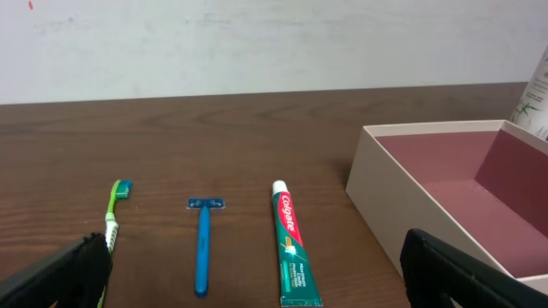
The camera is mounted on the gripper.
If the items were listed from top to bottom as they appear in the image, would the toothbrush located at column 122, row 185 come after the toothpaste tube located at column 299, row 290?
No

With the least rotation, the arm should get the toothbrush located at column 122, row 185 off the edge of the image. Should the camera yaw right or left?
Right

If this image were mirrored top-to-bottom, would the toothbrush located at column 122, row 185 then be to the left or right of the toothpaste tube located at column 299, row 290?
Left

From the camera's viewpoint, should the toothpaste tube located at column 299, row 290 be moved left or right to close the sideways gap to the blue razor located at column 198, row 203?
Left

